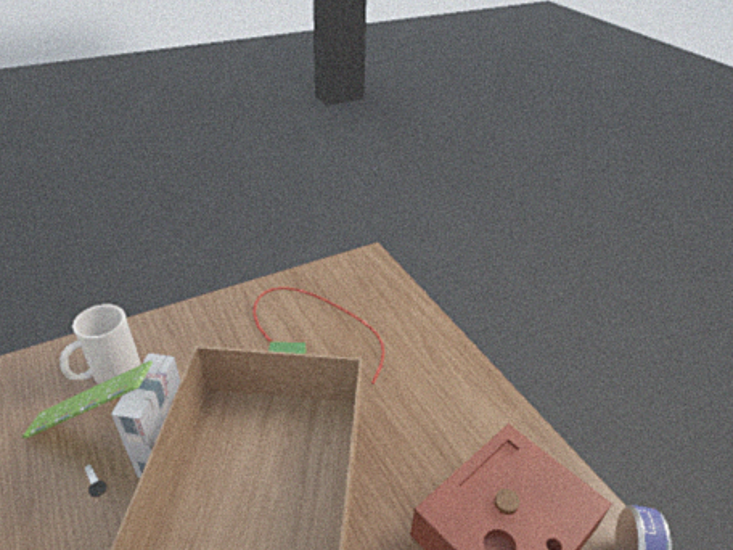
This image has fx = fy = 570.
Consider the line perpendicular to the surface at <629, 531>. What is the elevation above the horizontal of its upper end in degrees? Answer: 1
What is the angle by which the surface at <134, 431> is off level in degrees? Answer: 90
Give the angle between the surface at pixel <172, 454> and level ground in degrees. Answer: 90
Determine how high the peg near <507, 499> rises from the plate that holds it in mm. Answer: 9
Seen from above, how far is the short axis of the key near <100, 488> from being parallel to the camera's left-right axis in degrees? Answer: 29
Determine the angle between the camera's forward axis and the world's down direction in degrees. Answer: 51
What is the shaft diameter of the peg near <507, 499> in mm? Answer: 28
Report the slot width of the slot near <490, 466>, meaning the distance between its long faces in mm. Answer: 19
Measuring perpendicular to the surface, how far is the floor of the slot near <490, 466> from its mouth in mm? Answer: 7
